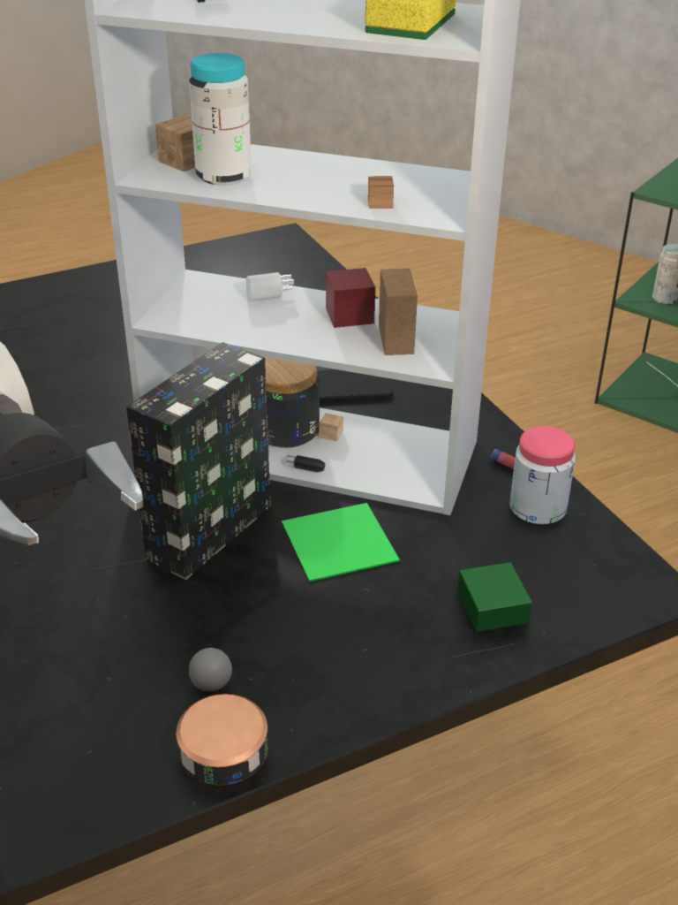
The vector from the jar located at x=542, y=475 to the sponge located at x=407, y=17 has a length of 52.2 centimeters.
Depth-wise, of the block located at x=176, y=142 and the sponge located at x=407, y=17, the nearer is the sponge.
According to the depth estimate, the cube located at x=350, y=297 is 130.5 centimeters from the camera.
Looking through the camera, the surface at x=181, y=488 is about 117.5 centimeters away.
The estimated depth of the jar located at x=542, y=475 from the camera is 127.7 centimeters.
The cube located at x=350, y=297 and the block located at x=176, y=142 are 26.2 centimeters apart.
